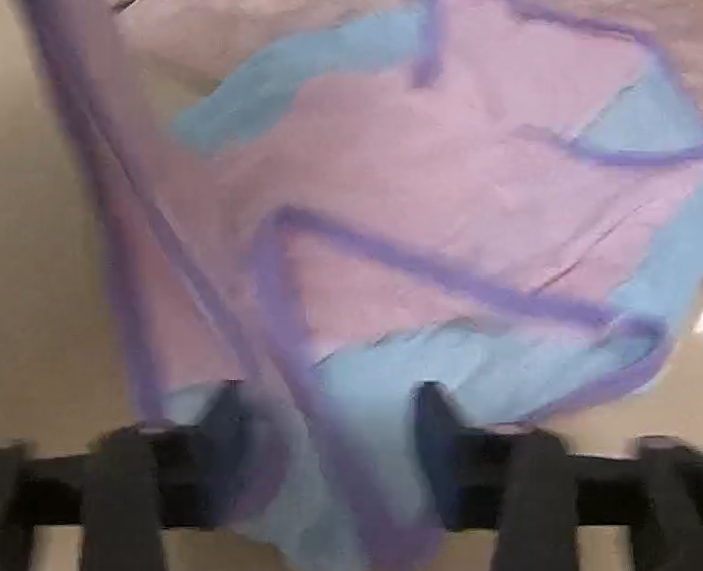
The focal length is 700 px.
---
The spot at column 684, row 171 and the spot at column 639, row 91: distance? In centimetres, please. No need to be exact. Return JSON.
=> {"answer_cm": 10}
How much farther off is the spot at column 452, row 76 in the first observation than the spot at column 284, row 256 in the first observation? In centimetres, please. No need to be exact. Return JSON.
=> {"answer_cm": 13}
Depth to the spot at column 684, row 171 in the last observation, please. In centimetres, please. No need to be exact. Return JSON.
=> {"answer_cm": 36}
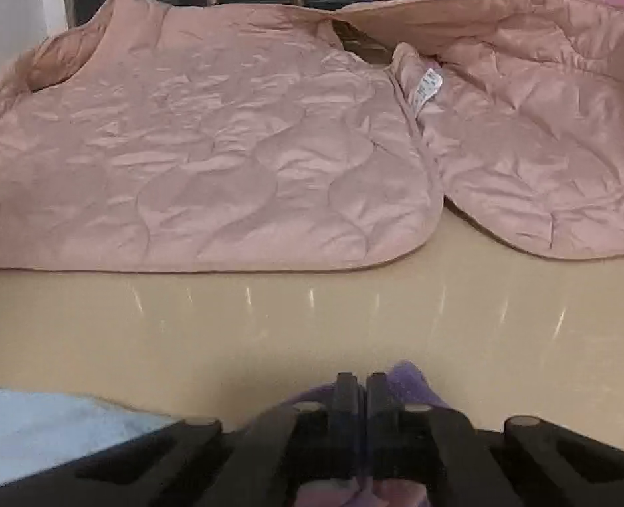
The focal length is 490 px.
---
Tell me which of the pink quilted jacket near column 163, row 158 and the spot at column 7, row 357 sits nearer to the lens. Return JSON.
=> {"answer": "spot at column 7, row 357"}
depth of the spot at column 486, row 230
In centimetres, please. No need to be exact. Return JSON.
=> {"answer_cm": 27}
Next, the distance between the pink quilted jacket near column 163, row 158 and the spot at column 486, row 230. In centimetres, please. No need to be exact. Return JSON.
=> {"answer_cm": 23}
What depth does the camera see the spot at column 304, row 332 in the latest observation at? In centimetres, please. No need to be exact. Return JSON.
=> {"answer_cm": 22}
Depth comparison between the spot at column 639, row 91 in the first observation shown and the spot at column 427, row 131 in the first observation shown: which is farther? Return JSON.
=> {"answer": "spot at column 639, row 91 in the first observation shown"}
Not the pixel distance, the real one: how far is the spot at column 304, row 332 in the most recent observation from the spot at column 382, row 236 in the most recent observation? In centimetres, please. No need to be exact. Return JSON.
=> {"answer_cm": 7}
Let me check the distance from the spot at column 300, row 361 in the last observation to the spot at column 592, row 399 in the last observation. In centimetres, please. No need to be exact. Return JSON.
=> {"answer_cm": 12}
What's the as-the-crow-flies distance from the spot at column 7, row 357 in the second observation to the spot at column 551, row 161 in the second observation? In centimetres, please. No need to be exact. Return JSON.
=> {"answer_cm": 36}
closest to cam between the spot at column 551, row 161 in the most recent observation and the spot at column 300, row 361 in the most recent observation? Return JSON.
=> {"answer": "spot at column 300, row 361 in the most recent observation"}
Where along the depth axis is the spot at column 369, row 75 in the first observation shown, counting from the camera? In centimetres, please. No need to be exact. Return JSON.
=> {"answer_cm": 40}
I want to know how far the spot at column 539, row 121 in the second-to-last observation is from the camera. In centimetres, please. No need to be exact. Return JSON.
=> {"answer_cm": 38}
